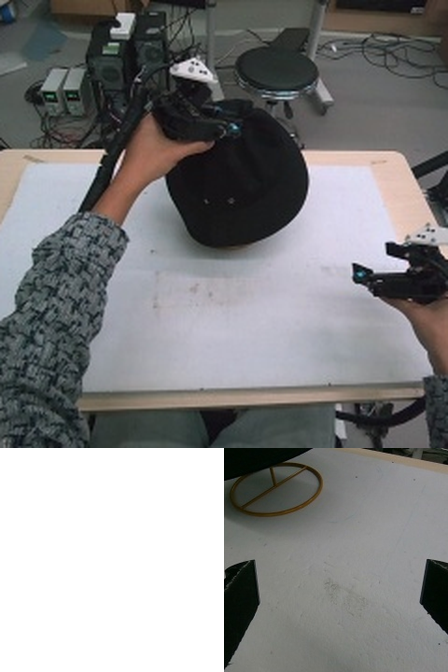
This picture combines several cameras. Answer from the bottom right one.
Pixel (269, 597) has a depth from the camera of 206 millimeters.
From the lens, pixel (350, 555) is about 241 millimeters away.
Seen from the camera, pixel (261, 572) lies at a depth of 225 millimeters.
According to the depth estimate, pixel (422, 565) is 233 millimeters from the camera.
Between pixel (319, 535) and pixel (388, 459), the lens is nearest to pixel (319, 535).
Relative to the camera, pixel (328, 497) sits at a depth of 314 millimeters.
